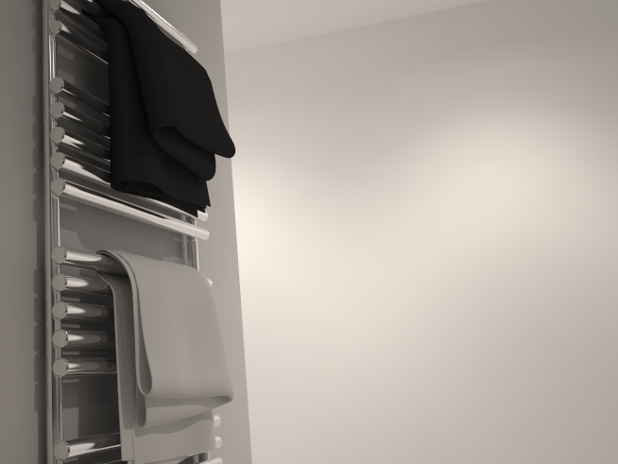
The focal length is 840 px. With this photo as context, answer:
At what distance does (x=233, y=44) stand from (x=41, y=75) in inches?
85.2

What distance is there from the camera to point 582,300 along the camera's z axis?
2.81 meters

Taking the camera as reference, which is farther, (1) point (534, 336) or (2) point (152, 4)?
(1) point (534, 336)

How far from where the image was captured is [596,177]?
284cm

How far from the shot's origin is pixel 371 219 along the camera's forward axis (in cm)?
305

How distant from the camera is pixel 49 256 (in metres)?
1.07

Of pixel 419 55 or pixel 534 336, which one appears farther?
pixel 419 55

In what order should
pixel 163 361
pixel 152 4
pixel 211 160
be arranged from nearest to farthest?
pixel 163 361 < pixel 211 160 < pixel 152 4

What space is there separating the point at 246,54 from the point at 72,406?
2.36 metres

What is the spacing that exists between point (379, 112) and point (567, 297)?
3.05 feet

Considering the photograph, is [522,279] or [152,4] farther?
[522,279]

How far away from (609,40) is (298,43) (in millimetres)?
1150

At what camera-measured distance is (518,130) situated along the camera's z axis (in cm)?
294

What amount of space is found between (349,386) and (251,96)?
1.16 meters

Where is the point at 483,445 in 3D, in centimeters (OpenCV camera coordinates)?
(58, 70, 284)

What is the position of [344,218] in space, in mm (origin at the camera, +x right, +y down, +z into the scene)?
(130, -50, 3079)

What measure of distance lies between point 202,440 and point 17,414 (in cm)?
37

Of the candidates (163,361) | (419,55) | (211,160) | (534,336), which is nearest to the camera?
(163,361)

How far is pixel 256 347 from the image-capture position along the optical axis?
3.11m

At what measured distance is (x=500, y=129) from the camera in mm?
2958

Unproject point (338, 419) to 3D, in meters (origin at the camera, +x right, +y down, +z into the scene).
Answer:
(0.10, 0.65, 2.99)

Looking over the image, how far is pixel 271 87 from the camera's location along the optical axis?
3233 mm

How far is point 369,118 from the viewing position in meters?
3.10
